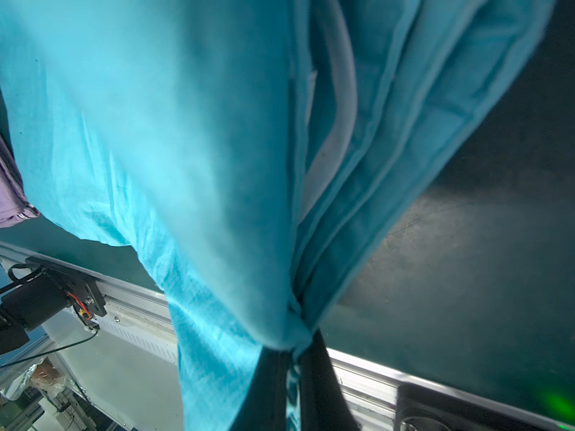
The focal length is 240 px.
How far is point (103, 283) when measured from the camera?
0.336 m

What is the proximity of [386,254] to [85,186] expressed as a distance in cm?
20.8

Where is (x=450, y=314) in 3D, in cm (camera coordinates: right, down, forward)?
(9.7, 5.5, 14.8)

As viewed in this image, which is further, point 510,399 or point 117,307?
point 117,307

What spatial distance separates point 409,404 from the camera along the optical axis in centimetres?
18.3

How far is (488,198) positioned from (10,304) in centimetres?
56.8

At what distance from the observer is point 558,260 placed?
4.54 inches

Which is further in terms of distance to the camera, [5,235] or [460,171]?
[5,235]

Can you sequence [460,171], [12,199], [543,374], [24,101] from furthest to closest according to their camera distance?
[12,199], [24,101], [543,374], [460,171]

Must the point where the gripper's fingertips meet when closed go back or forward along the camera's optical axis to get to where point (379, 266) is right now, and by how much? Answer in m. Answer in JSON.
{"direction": "forward", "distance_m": 0.057}

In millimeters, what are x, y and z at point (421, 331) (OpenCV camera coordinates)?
(87, 70, 160)

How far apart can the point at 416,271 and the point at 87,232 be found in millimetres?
267

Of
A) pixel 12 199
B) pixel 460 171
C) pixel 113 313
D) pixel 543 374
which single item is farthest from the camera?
pixel 113 313

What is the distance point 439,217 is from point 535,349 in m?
0.089

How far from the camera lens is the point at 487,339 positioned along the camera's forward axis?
5.72 inches

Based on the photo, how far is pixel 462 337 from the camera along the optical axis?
0.151 m

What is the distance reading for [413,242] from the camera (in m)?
0.138

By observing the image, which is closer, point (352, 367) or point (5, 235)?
point (352, 367)

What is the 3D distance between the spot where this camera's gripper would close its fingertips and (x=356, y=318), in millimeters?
96

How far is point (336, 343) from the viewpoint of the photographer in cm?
19.6

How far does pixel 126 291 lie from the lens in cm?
31.4

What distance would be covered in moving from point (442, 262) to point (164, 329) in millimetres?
327

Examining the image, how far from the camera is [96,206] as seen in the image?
0.576 feet

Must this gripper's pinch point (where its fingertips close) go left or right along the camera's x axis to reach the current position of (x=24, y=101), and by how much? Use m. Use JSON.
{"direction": "left", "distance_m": 0.202}

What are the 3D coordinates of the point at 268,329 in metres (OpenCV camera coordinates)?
(-0.006, 0.035, 0.080)

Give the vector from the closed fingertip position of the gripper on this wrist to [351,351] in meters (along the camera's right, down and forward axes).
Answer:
(0.047, 0.050, 0.097)
